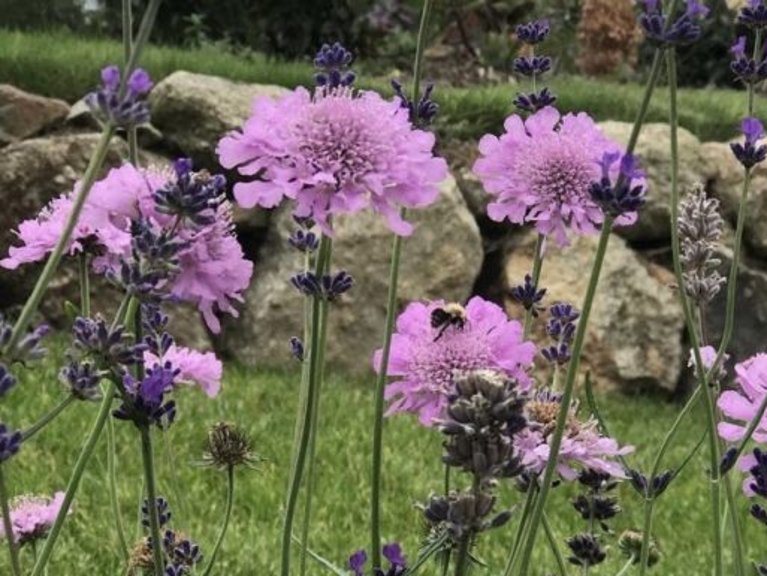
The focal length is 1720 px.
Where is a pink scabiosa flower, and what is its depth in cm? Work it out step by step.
Location: (334, 156)
Endpoints: (220, 144), (447, 168)
Size in the image = √((447 - 220)² + (168 - 144)²) = 228 px
True size ≈ 6.1 cm
Depth = focal length × true size / size in the image = 1720 × 6.1 / 228 = 46.0 cm
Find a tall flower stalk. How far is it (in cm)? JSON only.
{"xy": [555, 452], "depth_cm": 42.7}
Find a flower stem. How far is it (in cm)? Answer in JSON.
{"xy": [715, 439], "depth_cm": 47.5}
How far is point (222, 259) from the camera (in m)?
0.480
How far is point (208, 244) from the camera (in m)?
0.480
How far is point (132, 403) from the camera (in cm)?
44.0
